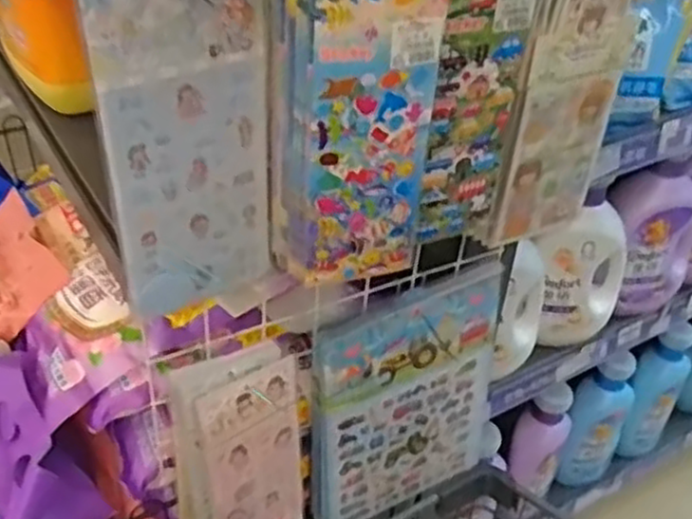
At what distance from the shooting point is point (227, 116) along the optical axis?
21.20 inches

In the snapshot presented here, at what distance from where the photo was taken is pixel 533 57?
59.6 centimetres

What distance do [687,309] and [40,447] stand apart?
3.658 ft

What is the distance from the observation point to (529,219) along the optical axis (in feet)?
2.31

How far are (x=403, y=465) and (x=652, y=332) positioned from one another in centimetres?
62.2

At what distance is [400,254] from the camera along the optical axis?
23.52 inches

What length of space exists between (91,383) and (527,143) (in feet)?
1.58

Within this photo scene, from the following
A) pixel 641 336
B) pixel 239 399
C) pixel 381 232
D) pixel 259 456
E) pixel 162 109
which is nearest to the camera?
pixel 162 109

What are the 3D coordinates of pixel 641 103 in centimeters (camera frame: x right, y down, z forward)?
(35.4, -18.7, 91.7)

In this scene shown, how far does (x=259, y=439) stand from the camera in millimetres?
715

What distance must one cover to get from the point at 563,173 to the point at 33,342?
1.909ft

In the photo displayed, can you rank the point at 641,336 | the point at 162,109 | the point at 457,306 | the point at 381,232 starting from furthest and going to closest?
the point at 641,336, the point at 457,306, the point at 381,232, the point at 162,109

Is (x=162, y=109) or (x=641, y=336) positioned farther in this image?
(x=641, y=336)

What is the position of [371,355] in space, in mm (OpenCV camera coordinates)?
(26, 99, 764)

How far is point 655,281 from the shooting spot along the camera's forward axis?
1.24m

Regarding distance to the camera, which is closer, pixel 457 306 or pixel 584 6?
pixel 584 6

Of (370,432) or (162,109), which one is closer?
(162,109)

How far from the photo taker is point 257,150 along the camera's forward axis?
1.865ft

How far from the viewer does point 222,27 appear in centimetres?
49.8

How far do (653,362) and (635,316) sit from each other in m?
0.14

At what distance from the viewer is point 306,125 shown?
50.6cm

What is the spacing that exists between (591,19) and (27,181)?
1.12 m

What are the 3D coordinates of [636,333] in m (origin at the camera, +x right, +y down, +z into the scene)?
(0.492, 0.126, 1.280)
